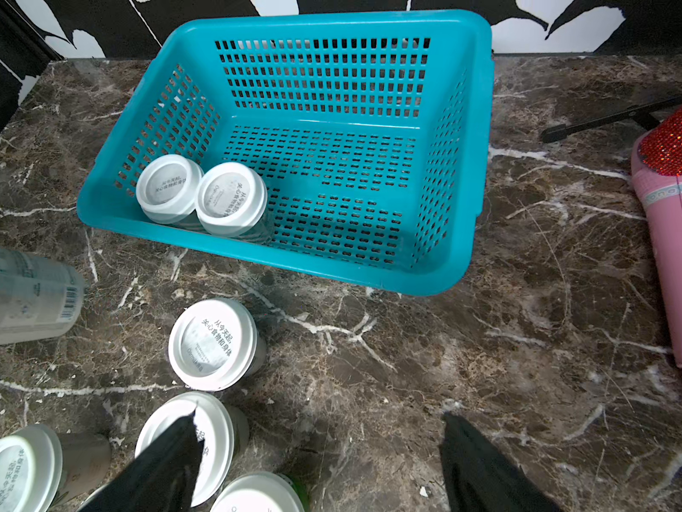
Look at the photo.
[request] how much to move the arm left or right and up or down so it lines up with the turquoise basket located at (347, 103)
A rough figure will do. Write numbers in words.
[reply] thirty-six millimetres to the right and ninety-three millimetres up
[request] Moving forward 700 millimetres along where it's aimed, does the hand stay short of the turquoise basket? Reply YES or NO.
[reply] NO
